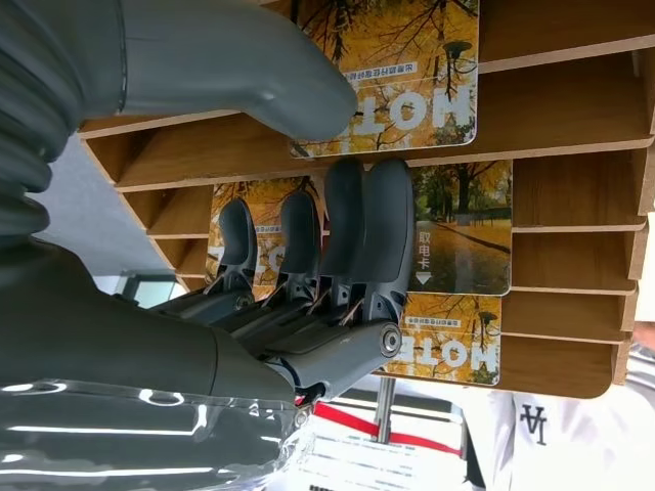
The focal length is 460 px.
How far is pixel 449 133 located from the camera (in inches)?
4.77

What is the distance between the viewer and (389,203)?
0.460 ft

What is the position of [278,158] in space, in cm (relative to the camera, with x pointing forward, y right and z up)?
(16.8, -1.7, 3.2)

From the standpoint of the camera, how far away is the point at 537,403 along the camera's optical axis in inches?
37.01

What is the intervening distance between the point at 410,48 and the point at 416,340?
4.62 inches

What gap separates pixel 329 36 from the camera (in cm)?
13.9

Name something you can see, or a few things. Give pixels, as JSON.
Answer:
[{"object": "card", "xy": [455, 230]}]

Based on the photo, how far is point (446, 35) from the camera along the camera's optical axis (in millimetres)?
122

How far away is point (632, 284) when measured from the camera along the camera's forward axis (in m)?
0.146

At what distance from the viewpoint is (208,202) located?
0.216 m

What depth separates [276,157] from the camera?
0.168 meters

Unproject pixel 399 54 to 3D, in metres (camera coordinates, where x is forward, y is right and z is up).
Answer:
(0.128, 0.020, 0.054)
